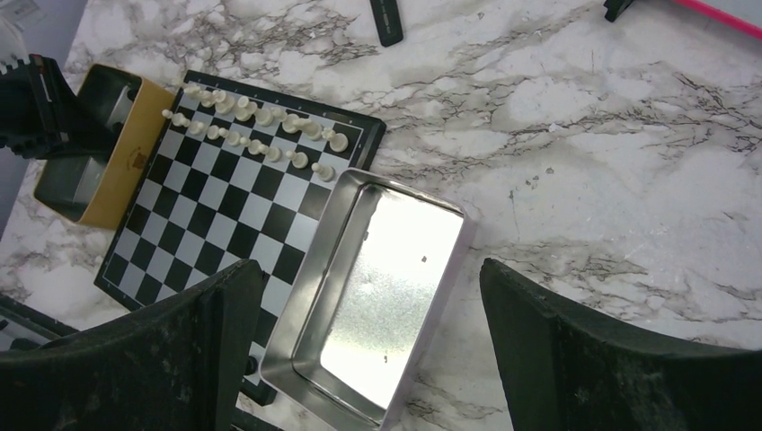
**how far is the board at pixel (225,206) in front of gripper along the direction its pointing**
Approximately 19.0 centimeters.

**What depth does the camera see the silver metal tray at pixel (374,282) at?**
Approximately 34.6 centimeters.

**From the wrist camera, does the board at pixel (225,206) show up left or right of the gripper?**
Easy: left.

